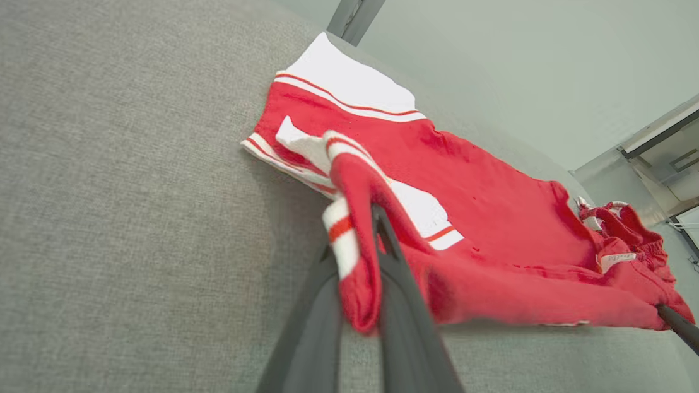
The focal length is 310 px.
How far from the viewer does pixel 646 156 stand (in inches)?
139.91

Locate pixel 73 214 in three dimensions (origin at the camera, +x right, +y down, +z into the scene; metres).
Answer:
(-0.126, 0.008, 0.136)

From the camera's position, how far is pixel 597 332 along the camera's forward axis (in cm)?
31.8

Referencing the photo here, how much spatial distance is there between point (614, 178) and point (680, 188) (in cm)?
140.5

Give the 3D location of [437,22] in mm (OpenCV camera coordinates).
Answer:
(190, -375, 651)

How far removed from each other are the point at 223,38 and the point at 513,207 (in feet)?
1.107

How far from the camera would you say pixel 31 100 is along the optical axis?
0.150 m

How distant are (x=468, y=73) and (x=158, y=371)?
82.4 centimetres

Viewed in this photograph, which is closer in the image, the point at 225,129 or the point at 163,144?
the point at 163,144

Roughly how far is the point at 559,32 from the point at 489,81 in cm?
17.5

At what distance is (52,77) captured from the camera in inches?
6.33

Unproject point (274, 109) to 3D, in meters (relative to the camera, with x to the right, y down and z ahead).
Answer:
(-0.055, -0.065, 0.229)

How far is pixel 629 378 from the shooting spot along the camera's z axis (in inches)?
12.47

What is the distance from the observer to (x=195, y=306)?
0.144m

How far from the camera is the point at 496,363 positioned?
8.73 inches

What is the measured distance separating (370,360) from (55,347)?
0.478 ft

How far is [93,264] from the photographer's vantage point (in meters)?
0.131

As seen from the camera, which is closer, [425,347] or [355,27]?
[425,347]

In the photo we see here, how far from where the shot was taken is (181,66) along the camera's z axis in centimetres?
21.1

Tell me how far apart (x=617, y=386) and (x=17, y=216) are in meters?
0.491

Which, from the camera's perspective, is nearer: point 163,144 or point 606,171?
point 163,144

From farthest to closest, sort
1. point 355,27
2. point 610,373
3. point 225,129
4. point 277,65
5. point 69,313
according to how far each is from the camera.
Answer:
point 355,27 > point 610,373 > point 277,65 > point 225,129 > point 69,313

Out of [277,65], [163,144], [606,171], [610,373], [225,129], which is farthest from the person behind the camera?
[606,171]
